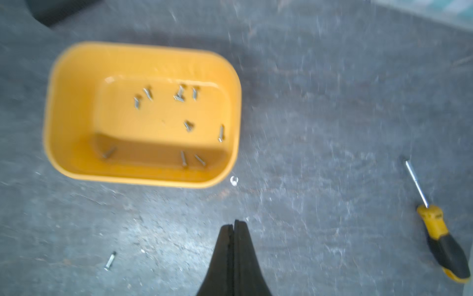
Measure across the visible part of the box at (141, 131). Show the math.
Actual size ≈ 16.6 cm
Edge pixels: (137, 183), (148, 46)
Size in pixels = √((148 - 137)² + (183 - 46)²) = 137 px
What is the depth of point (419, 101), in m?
0.289
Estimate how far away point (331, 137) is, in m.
0.283
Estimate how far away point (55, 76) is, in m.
0.213
